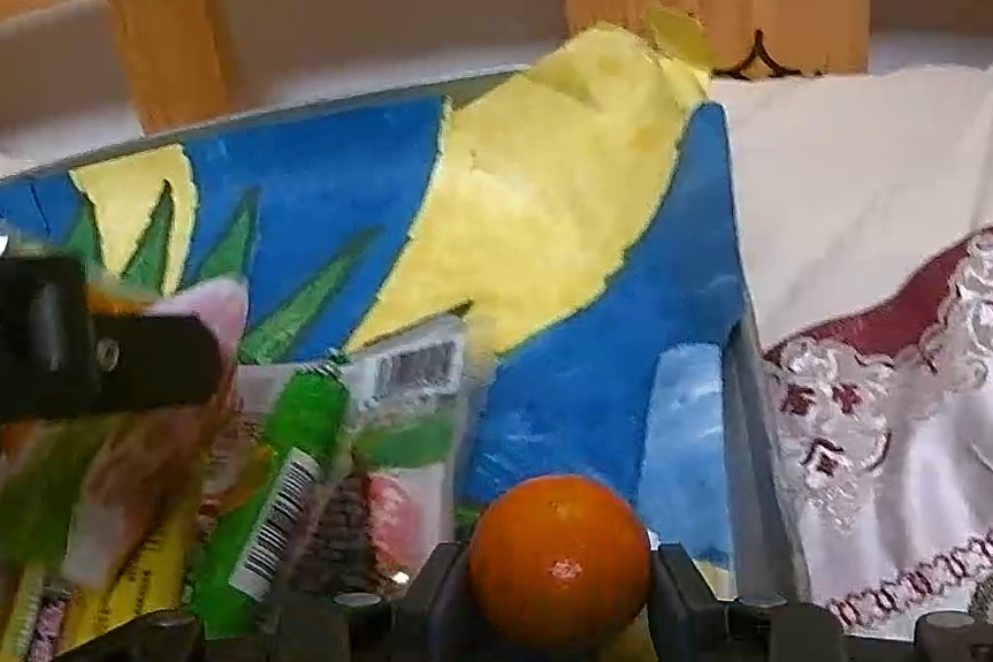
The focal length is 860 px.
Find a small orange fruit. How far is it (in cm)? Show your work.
Pixel: (559, 564)
Endpoints: (470, 563), (649, 563)
Apparent span = 649 - 470 = 179 px
True span ~ 2.7 cm
Depth = focal length * true span / apparent span = 860 * 2.7 / 179 = 13.0 cm
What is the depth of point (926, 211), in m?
0.22
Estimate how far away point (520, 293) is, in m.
0.24
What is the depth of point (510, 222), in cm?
25.5
